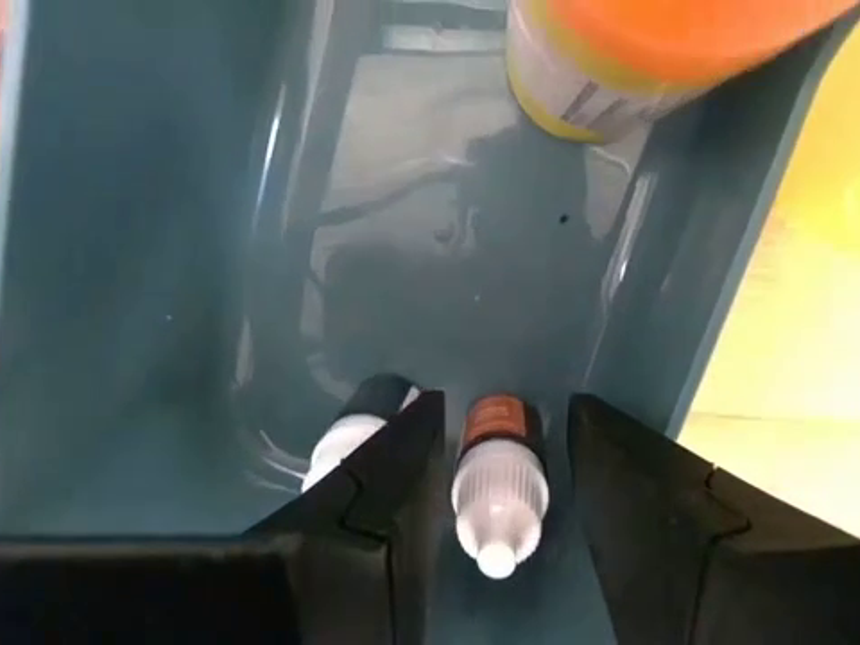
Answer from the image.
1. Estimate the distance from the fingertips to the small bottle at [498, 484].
About 1.8 cm.
